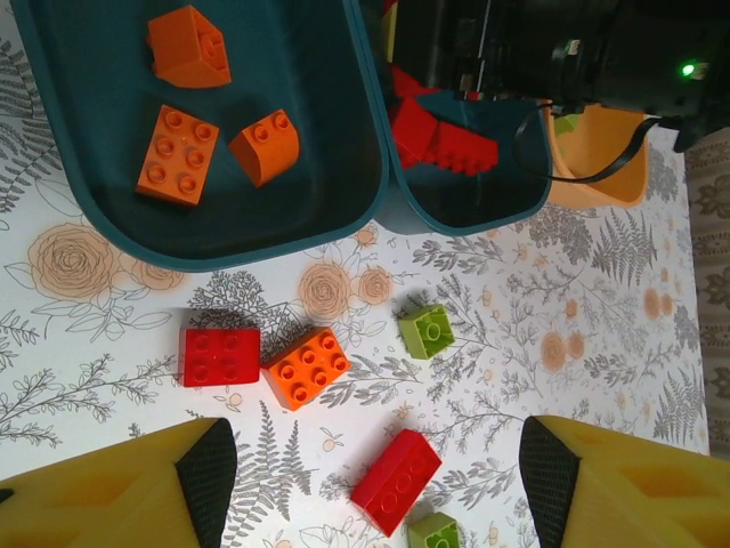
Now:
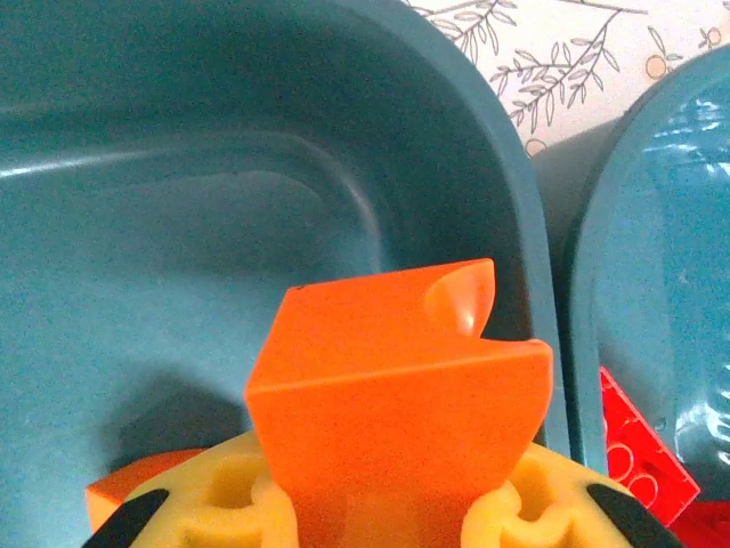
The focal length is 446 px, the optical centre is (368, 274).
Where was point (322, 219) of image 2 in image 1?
out of view
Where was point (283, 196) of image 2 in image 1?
out of view
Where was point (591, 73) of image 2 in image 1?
out of view
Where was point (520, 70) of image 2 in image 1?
out of view
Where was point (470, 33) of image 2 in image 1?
out of view
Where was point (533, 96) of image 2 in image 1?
out of view
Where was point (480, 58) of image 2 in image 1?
out of view
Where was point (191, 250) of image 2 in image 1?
out of view
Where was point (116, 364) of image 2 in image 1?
out of view
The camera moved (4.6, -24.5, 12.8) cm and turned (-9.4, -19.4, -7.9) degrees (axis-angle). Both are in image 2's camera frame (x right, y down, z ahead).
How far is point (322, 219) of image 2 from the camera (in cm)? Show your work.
Match in image 1: out of view, so can't triangulate
Depth by eye ≈ 12.9 cm
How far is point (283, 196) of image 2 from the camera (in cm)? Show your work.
Match in image 1: out of view, so can't triangulate
Depth by eye ≈ 12.5 cm
